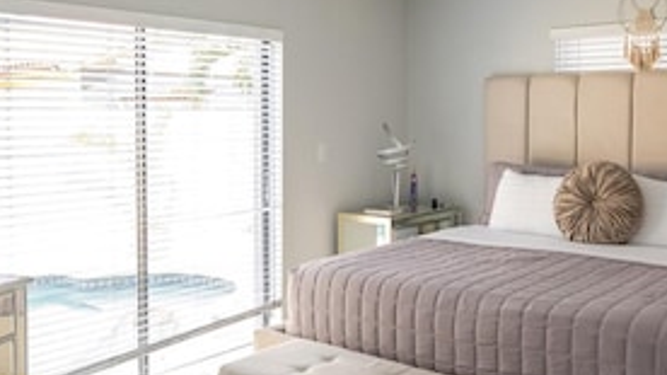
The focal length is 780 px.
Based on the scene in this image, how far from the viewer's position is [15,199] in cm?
361

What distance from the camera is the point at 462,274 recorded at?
129 inches

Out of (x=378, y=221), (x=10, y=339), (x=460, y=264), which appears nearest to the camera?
(x=10, y=339)

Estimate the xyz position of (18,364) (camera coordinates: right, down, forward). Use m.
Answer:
(-1.15, 0.65, 2.85)

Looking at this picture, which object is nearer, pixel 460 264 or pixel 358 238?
pixel 460 264

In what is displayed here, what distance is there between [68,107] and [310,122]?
5.57 feet

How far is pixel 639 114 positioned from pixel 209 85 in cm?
253

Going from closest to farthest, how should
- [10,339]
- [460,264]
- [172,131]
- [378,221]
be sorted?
[10,339] → [460,264] → [172,131] → [378,221]

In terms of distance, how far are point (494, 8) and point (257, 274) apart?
2432 mm

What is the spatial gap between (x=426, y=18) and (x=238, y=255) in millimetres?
2318

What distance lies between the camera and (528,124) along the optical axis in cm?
508

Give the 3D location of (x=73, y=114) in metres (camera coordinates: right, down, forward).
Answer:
(-1.26, -0.35, 3.83)

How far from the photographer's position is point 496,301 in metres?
2.89

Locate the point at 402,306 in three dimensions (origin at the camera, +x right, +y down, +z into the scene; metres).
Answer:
(0.28, 0.48, 3.12)

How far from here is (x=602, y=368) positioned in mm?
2576

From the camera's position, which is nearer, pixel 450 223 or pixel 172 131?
pixel 172 131

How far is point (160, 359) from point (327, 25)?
2388mm

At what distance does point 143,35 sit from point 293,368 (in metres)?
2.10

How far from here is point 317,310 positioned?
11.4ft

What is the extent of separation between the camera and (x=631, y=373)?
8.23 ft

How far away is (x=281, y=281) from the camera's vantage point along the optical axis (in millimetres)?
4948

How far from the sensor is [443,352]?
9.76ft
